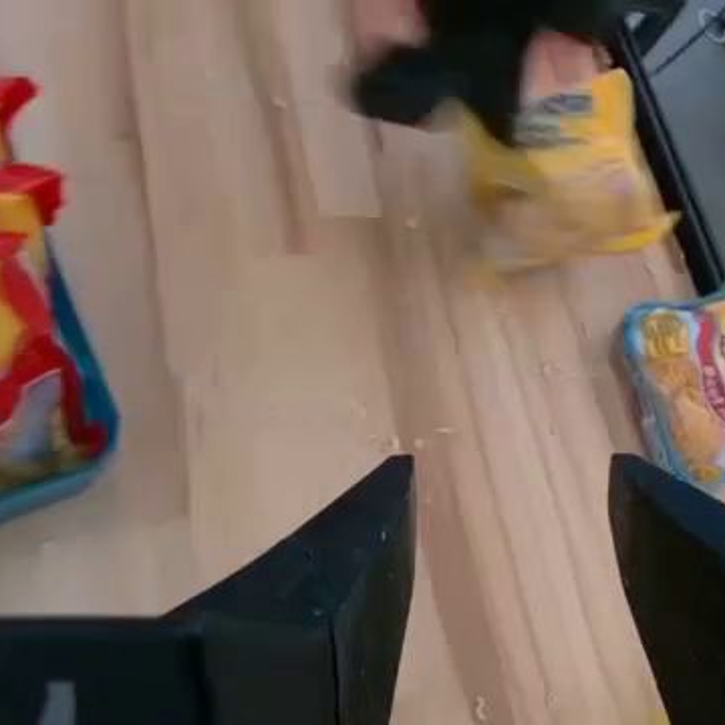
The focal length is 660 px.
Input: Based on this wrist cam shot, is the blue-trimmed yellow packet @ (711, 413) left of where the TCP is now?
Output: No
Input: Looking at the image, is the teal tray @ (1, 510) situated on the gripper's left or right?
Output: Left
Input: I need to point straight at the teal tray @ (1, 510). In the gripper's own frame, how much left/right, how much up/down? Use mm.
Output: Left by 179 millimetres, down by 78 millimetres
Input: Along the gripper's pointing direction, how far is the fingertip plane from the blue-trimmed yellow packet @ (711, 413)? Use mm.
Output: 294 millimetres
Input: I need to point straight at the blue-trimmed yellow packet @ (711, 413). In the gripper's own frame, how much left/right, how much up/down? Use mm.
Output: Right by 155 millimetres, down by 125 millimetres
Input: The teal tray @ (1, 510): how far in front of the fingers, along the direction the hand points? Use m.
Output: 0.109 metres
